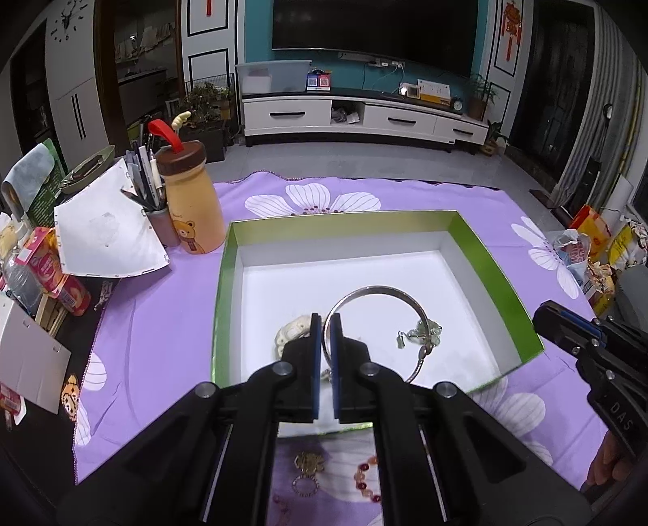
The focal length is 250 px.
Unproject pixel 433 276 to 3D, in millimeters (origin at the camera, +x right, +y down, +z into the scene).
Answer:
(141, 27, 300)

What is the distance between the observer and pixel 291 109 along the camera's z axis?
57.17 inches

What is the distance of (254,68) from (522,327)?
1.765 metres

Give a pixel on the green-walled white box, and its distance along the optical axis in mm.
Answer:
[478,243], 248 mm

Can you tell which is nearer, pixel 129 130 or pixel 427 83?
pixel 427 83

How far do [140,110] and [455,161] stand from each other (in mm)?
3498

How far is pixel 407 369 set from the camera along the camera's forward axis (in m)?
0.216

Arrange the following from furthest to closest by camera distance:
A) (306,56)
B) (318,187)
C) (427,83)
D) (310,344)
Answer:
(427,83) > (306,56) > (318,187) > (310,344)

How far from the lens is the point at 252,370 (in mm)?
209

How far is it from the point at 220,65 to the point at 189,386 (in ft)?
6.661

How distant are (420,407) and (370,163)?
1605 millimetres

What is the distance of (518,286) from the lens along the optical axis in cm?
29.4

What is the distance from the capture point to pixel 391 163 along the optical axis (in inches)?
60.82

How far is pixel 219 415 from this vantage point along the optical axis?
6.3cm

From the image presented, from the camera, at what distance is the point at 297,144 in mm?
1656

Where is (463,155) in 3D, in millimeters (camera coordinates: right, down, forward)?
(1265, -916, 1864)

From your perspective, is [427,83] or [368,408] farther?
[427,83]

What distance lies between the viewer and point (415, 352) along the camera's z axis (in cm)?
22.9

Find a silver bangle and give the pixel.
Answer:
(381, 320)
